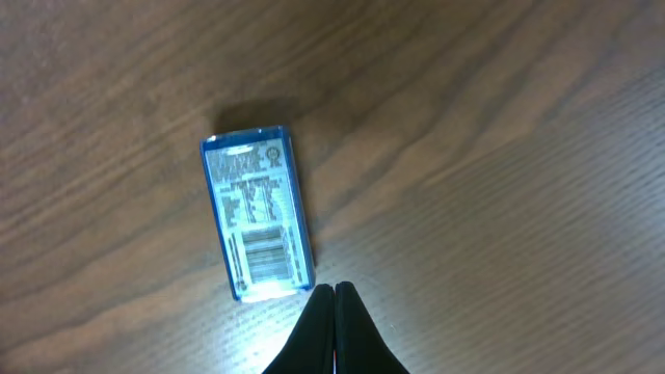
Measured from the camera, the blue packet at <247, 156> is 146 mm away.
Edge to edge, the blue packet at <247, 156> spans 39 mm.
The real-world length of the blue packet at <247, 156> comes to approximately 76 mm.
